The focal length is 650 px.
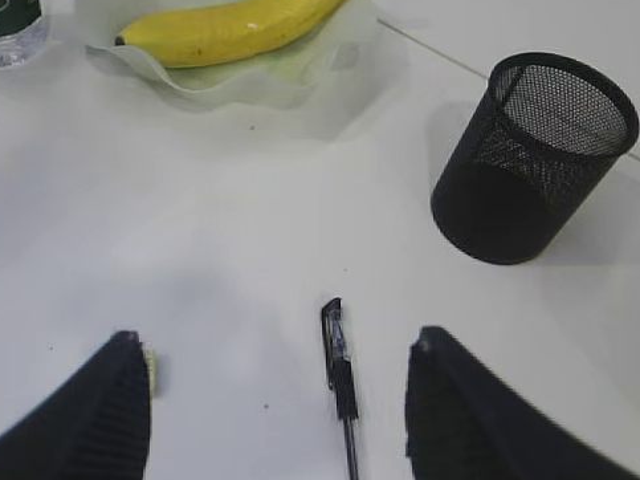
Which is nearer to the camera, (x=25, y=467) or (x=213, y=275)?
(x=25, y=467)

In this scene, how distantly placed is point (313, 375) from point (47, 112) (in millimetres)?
252

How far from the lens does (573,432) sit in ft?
1.196

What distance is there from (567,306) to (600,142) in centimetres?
10.1

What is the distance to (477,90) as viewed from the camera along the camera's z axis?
0.519 m

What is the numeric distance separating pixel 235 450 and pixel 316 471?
0.041 metres

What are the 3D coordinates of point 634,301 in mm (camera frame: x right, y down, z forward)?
(195, 38, 423)

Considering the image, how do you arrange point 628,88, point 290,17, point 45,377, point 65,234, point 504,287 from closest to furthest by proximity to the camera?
point 45,377 < point 65,234 < point 504,287 < point 290,17 < point 628,88

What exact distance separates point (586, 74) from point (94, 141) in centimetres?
30.6

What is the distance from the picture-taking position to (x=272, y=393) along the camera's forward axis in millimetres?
345

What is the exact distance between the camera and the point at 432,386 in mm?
106

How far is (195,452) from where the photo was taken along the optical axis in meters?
0.321

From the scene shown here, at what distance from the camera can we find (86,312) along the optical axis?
1.150ft

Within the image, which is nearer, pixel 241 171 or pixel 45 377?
pixel 45 377

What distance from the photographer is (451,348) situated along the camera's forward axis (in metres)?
0.110

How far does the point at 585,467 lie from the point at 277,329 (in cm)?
29.5

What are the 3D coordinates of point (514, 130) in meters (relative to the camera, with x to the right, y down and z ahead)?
(0.100, -0.057, 0.342)

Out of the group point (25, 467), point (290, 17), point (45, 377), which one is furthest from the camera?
point (290, 17)

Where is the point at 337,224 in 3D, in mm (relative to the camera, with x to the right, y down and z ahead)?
(11, -10, 416)

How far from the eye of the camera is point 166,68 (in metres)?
0.464

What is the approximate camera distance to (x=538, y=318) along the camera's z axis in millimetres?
402

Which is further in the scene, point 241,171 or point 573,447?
point 241,171

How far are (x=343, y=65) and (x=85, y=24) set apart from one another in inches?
7.73
